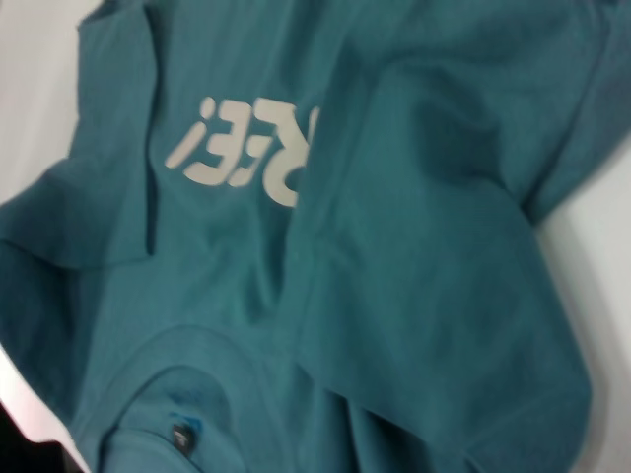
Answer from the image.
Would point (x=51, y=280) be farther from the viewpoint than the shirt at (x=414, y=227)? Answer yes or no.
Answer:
yes
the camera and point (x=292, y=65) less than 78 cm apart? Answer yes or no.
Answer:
yes
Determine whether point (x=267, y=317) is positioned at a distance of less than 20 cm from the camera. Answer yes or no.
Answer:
no
